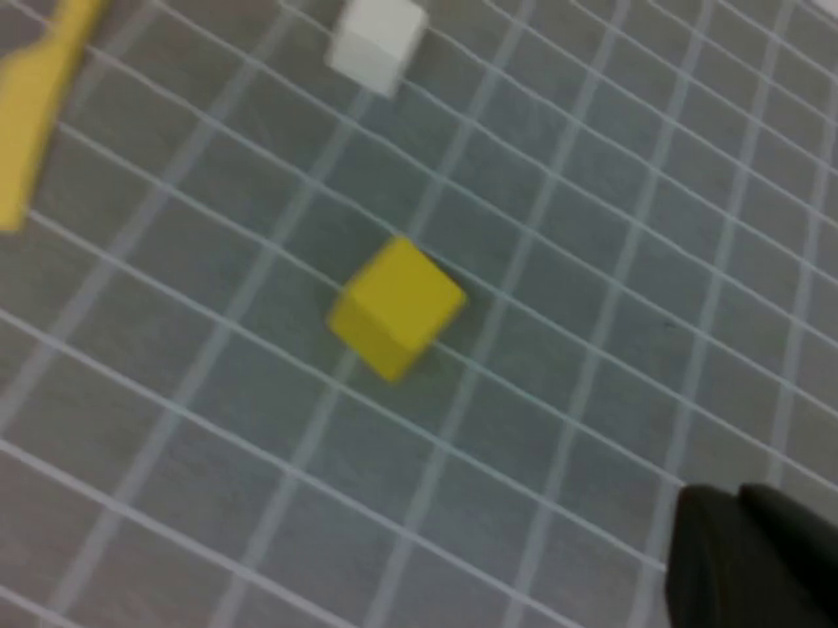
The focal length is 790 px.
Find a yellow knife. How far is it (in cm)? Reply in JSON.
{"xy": [33, 98], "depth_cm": 31.3}
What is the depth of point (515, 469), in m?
0.325
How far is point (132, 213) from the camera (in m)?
0.312
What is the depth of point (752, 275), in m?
0.413
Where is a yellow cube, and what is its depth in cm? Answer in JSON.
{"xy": [396, 305], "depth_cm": 29.5}
